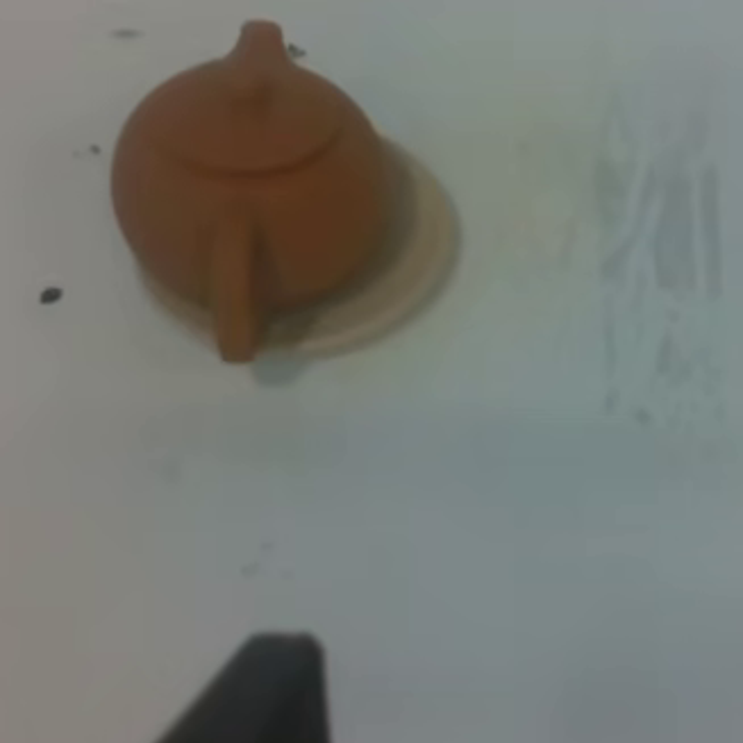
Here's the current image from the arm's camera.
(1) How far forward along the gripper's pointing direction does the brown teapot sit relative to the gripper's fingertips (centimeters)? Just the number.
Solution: 30.3
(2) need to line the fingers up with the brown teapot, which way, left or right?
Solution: left
